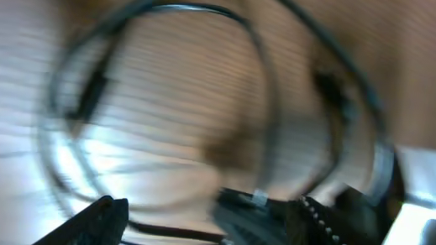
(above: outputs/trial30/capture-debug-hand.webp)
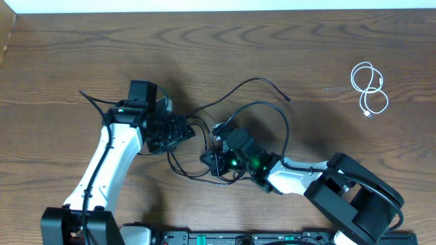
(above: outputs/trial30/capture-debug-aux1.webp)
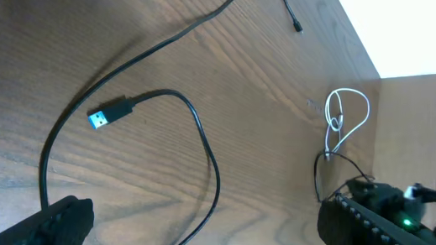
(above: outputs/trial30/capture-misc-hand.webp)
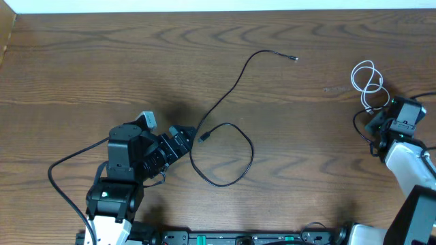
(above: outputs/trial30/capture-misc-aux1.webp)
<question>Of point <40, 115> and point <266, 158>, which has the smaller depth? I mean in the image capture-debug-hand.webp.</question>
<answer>point <40, 115></answer>
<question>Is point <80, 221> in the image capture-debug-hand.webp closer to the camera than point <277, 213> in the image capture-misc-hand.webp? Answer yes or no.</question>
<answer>yes</answer>
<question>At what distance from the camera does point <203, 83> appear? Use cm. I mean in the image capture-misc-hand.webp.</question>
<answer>~33.1cm</answer>
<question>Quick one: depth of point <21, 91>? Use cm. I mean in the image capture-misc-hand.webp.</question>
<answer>~19.2cm</answer>
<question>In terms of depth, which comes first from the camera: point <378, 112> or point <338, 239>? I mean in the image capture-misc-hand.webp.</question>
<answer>point <338, 239></answer>
